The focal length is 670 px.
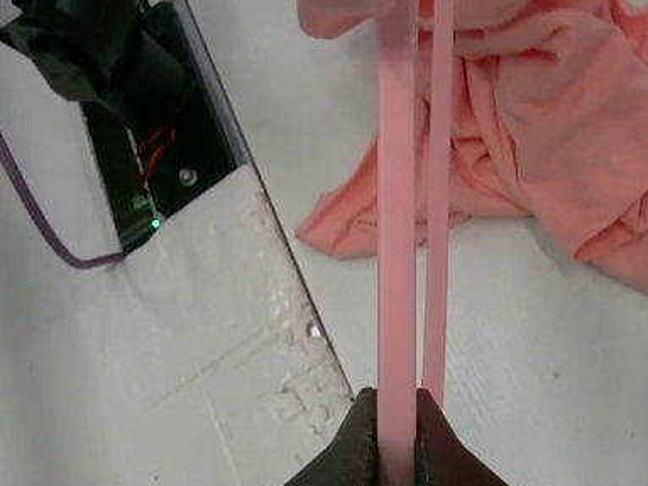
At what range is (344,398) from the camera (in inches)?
15.88

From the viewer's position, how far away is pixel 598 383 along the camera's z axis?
1.117ft

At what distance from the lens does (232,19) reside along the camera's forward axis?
0.576m

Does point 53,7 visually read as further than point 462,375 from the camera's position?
Yes

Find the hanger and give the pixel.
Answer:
(396, 227)

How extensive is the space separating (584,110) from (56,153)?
1.499 ft

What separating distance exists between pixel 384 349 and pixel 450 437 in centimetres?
2.0

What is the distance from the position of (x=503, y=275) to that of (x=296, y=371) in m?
0.143

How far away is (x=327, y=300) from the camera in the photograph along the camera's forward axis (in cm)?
43.8

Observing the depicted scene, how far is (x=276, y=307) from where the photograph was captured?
1.471ft

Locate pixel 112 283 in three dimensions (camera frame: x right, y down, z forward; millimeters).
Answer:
(-159, 32, 526)

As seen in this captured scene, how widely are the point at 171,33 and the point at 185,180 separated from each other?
0.146m

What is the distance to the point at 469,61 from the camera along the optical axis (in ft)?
1.268

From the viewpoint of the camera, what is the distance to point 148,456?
0.456 metres

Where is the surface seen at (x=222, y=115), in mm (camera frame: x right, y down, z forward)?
(-76, -97, 536)

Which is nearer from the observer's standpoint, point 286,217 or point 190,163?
point 286,217

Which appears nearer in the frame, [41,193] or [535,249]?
[535,249]

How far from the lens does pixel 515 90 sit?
355 mm
